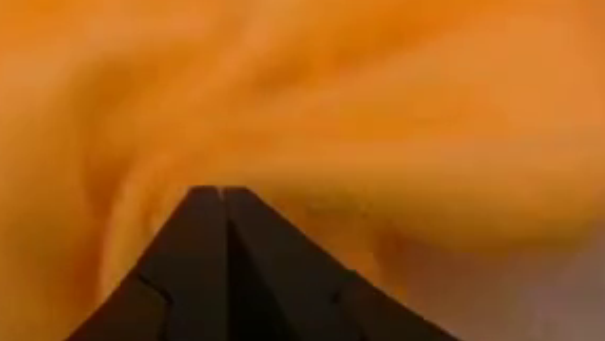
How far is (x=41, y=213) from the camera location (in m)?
0.145

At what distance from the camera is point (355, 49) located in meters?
0.160

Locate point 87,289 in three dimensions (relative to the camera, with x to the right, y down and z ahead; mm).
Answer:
(-46, 26, 144)

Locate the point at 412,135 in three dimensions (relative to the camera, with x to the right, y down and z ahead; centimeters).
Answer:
(2.1, -0.7, 14.2)

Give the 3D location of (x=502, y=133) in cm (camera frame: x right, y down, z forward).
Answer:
(3.7, -0.8, 14.1)

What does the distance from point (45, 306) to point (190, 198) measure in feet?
0.206

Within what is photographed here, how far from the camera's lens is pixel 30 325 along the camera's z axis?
0.462 feet

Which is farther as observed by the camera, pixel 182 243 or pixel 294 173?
pixel 294 173

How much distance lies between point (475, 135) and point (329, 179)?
29mm

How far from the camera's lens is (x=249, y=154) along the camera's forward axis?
0.141 metres

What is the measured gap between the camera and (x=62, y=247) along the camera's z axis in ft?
0.475

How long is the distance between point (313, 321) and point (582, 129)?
0.094 meters

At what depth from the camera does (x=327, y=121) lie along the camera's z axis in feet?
0.478

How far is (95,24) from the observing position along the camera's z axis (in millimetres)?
170

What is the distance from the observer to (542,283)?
15.8 cm

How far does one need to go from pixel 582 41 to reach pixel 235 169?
7.9 cm

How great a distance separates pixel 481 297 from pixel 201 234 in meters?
0.087

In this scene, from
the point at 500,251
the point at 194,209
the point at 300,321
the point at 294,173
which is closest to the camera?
the point at 300,321

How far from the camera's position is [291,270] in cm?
7.9

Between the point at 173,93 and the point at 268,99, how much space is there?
0.022 meters

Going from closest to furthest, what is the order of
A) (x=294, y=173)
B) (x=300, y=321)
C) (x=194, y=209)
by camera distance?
(x=300, y=321) → (x=194, y=209) → (x=294, y=173)

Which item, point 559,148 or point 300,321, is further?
point 559,148

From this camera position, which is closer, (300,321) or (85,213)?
(300,321)
